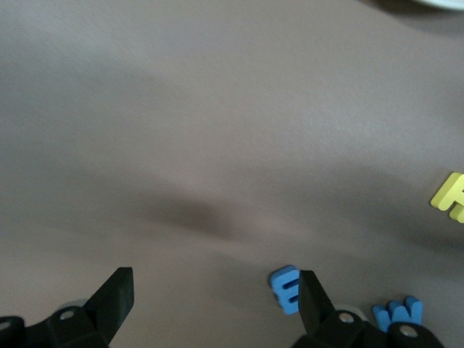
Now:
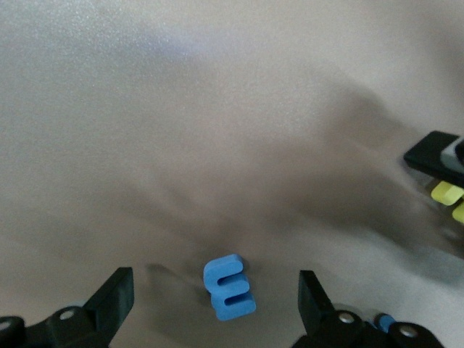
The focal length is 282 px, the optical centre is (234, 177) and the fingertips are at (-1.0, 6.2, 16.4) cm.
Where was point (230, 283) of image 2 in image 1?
[292, 287]
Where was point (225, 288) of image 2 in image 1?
[288, 291]
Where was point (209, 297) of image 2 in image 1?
[276, 298]
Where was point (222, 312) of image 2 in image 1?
[288, 308]
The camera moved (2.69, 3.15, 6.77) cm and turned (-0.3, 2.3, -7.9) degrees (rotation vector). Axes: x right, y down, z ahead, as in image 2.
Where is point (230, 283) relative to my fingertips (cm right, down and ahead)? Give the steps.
Match in image 1: (292, 287)
Lens distortion: small
Corrected for the turn = (292, 287) rotated by (0.3, -2.3, 7.9) degrees = (265, 291)
Parallax in x = 265 - 230 = 35 px
Pixels from centre = 265 - 234 = 31 px
Depth = (focal length * move right - pixels from centre * move ahead) / parallax = (282 * 2.69 - 31 * 6.77) / 35 = (758.58 - 209.87) / 35 = 548.71 / 35 = 15.7 cm
Right of the camera = (x - centre x) * depth / focal length = (230 - 234) * 15.7 / 282 = -0.2 cm
Down from the camera = (y - centre y) * depth / focal length = (283 - 177) * 15.7 / 282 = 5.9 cm
Offset = (right, down, depth) - fingertips = (-0.2, 5.9, 15.7) - (-1.0, 6.2, 16.4) = (0.8, -0.3, -0.7) cm
Between the fingers? yes
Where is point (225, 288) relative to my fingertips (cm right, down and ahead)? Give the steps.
Match in image 1: (288, 291)
Lens distortion: small
Corrected for the turn = (288, 291) rotated by (0.3, -2.3, 7.9) degrees = (260, 294)
Parallax in x = 260 - 225 = 35 px
Pixels from centre = 260 - 234 = 26 px
Depth = (focal length * move right - pixels from centre * move ahead) / parallax = (282 * 2.69 - 26 * 6.77) / 35 = (758.58 - 176.02) / 35 = 582.56 / 35 = 16.6 cm
Right of the camera = (x - centre x) * depth / focal length = (225 - 234) * 16.6 / 282 = -0.5 cm
Down from the camera = (y - centre y) * depth / focal length = (288 - 177) * 16.6 / 282 = 6.5 cm
Offset = (right, down, depth) - fingertips = (-0.5, 6.5, 16.6) - (-1.0, 6.2, 16.4) = (0.5, 0.3, 0.2) cm
Between the fingers? yes
